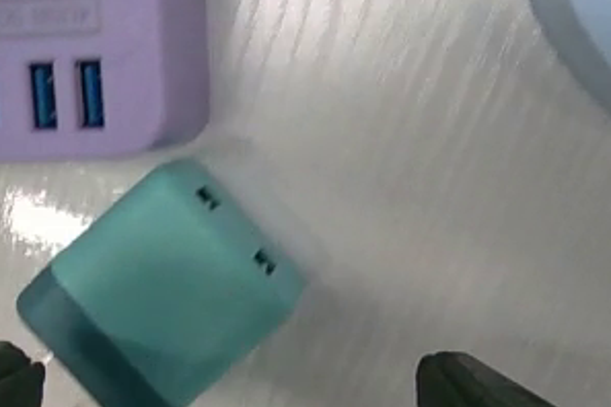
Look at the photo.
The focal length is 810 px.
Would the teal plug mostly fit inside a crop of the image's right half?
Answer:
No
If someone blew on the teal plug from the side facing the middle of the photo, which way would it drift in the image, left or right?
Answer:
Left
